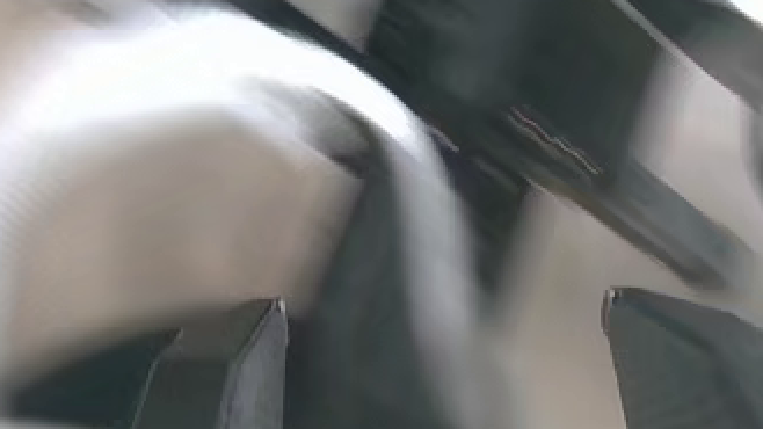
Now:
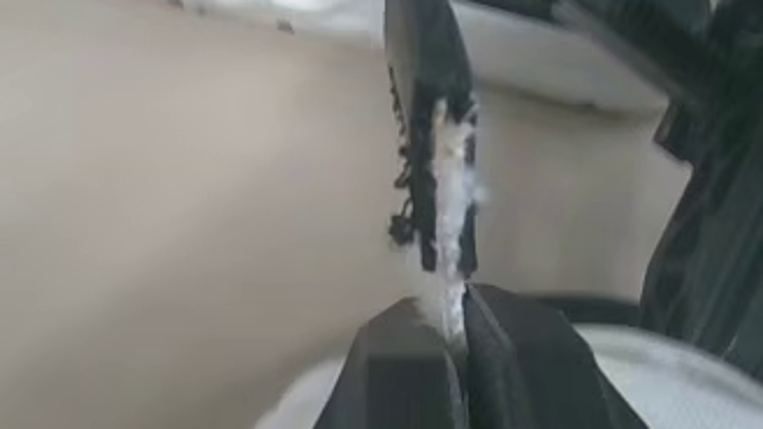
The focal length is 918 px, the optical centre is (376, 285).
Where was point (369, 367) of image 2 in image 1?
on the gripper
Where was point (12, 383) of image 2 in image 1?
out of view
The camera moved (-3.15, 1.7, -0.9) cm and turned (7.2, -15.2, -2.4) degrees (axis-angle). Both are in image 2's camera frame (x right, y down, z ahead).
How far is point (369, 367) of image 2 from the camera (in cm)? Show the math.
Same point in image 1: it moves with the camera, so can't triangulate
Estimated depth ≈ 7.3 cm
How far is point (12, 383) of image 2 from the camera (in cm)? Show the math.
Same point in image 1: out of view, so can't triangulate
Estimated depth ≈ 16.9 cm
